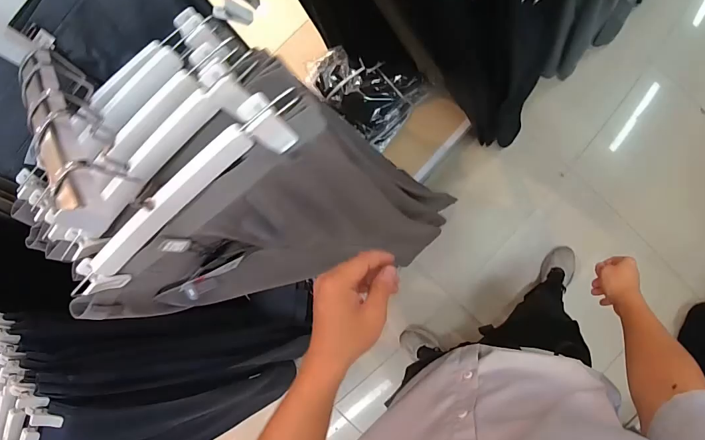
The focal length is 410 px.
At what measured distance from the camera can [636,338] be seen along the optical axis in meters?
0.411

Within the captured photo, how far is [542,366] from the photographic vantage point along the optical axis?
412 millimetres

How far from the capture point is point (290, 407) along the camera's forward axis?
0.360 metres

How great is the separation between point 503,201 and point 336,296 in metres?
1.109

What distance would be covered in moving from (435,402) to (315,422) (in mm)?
129

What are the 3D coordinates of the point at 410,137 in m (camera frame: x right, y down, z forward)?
(0.201, -0.286, 1.396)

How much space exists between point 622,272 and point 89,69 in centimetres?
76.1

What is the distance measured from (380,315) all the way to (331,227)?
0.237 metres

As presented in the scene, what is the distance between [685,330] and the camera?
3.524 ft

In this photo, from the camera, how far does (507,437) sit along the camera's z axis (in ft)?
0.992

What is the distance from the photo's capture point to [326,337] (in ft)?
1.188

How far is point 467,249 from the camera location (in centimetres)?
133.4

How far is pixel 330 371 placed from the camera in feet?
1.181

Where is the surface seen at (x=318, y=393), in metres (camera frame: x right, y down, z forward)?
(-0.035, 0.165, 0.362)

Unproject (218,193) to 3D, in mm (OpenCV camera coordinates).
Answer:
(-119, -21, 348)

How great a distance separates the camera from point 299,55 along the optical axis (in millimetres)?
1445
